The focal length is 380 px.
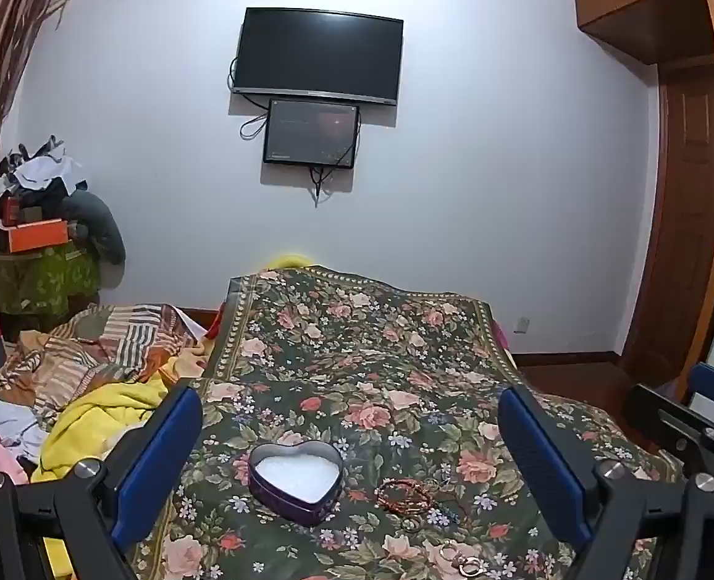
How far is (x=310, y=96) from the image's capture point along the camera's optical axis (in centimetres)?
149.8

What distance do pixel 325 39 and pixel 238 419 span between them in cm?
160.4

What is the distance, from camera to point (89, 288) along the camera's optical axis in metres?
1.491

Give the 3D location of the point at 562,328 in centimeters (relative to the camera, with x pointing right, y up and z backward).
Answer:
(123.7, -23.6, -203.5)

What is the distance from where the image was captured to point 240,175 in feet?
5.280

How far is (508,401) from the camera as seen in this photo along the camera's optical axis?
0.108 metres

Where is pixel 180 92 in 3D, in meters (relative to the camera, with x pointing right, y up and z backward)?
(-0.820, 0.921, -1.458)

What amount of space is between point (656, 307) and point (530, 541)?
2.157m

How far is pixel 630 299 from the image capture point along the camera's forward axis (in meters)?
2.004

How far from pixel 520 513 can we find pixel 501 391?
0.476 m

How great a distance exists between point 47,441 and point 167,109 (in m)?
1.583

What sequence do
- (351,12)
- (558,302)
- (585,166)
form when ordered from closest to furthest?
(351,12) → (585,166) → (558,302)

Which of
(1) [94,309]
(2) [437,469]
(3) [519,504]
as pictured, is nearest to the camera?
(3) [519,504]

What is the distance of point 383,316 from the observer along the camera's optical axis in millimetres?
991

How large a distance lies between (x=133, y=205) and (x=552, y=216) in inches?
84.31

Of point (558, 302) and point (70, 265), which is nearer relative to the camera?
point (70, 265)

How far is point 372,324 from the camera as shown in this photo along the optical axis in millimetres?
951

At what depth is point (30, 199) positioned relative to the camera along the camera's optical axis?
1.106 metres

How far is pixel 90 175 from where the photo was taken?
1.489 meters

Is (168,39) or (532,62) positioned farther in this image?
(532,62)

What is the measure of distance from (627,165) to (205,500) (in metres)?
2.512

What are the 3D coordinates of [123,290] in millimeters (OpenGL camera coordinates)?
(-1193, -7, -1678)

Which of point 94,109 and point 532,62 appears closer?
point 94,109
